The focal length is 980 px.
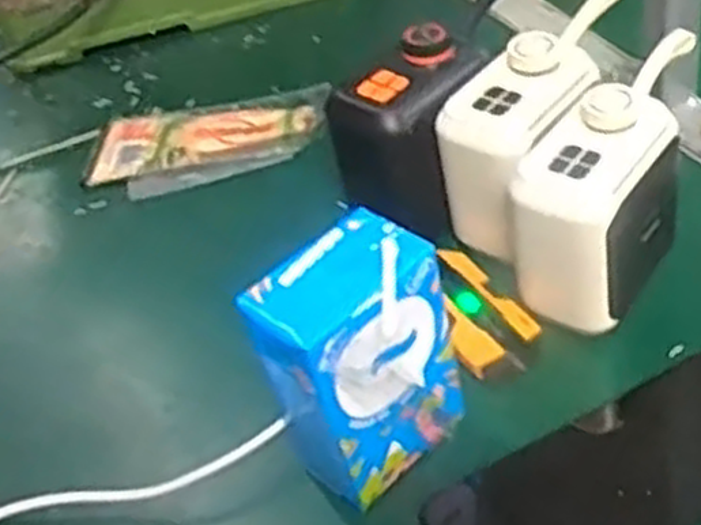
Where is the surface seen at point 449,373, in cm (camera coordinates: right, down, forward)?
(4.4, 4.8, 42.8)

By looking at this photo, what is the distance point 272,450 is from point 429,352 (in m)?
0.086

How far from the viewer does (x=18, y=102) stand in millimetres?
742

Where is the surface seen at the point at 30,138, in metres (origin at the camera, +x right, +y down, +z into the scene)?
(-0.212, -0.087, 0.748)

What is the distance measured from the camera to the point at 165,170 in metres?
0.639

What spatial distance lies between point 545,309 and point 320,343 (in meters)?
0.146

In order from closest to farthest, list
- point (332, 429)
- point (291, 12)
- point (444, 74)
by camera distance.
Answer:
point (332, 429)
point (444, 74)
point (291, 12)

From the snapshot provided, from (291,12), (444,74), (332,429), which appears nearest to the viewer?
(332,429)

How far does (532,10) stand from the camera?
0.710m

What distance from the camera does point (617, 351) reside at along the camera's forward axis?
452mm

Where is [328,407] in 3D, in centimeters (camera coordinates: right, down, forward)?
(-0.6, 5.4, 38.1)

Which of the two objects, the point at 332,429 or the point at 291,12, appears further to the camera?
the point at 291,12

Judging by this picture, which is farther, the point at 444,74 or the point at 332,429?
the point at 444,74

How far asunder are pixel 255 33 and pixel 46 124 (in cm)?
15.6

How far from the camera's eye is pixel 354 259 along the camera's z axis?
0.386 meters

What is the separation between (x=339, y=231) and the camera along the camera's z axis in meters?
0.397

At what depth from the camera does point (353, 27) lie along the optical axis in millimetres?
778

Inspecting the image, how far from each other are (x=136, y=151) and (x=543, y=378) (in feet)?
1.047

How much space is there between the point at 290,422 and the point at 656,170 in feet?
0.645

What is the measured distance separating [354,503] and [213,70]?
42.2cm

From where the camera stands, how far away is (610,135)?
1.419 feet

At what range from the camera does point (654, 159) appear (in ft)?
1.395
